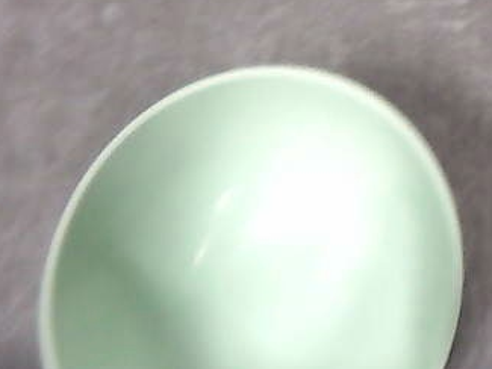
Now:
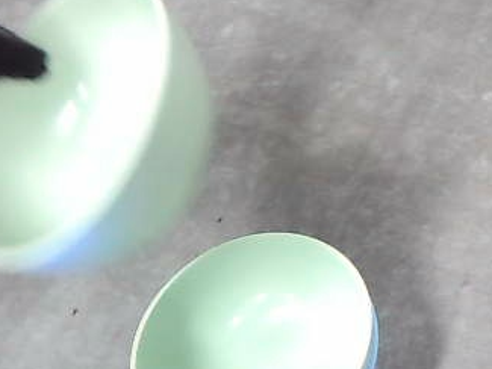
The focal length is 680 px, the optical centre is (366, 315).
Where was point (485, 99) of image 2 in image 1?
[103, 15]
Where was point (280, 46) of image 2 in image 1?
out of view
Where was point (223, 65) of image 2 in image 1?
out of view
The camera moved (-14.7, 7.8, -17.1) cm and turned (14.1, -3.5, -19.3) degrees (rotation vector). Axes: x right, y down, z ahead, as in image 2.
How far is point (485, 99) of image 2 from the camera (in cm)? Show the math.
Match in image 1: (103, 15)
Lens distortion: small
Without the rotation = (103, 15) rotated by (-14.1, 3.5, 19.3) degrees = (244, 144)
Disparity in x = 244 - 485 = -241 px
Pixels from centre = 244 - 366 = -122 px
Depth = (focal length · move right - pixels from centre · move ahead) / disparity = (680 · (-14.7) - (-122) · (-17.1)) / (-241) = (-9996 - 2086.2) / (-241) = -12082.2 / (-241) = 50.1 cm
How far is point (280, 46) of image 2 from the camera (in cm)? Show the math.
Match in image 1: out of view, so can't triangulate
Depth by eye ≈ 58.2 cm
